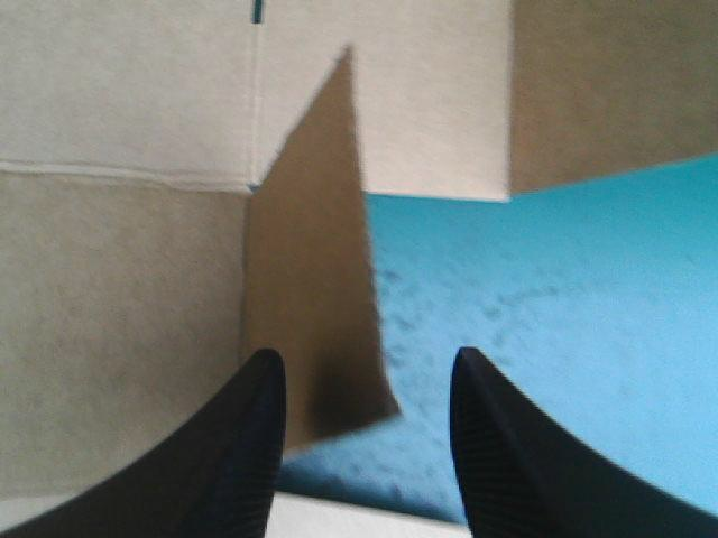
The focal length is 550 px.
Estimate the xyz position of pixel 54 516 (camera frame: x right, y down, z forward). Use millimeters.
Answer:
(-34, 31, 63)

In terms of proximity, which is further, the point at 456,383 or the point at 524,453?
the point at 456,383

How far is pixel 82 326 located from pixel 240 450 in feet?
0.401

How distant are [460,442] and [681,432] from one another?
19.3cm

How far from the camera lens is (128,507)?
0.065 m

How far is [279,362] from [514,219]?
15.5 centimetres

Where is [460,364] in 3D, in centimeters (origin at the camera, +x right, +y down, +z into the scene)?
(2.0, 2.4, 11.0)

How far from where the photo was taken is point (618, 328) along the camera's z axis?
24.4cm

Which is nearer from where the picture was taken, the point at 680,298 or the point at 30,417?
the point at 30,417

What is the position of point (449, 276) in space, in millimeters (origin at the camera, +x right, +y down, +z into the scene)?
(36, 13, 221)

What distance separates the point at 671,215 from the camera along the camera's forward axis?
10.43 inches

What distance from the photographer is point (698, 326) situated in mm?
258

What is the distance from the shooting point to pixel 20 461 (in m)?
0.173

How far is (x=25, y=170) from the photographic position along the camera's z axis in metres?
0.185

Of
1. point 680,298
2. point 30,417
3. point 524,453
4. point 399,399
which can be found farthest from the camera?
point 680,298

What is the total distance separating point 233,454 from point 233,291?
0.122 meters

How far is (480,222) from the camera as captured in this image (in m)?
0.233

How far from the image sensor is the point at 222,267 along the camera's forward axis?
19.9cm

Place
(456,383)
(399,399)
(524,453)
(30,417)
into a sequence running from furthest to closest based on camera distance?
(399,399)
(30,417)
(456,383)
(524,453)

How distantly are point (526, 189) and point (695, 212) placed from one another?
0.307 feet

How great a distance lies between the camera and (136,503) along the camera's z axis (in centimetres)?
6.6

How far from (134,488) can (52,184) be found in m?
0.147

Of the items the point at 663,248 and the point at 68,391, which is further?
the point at 663,248
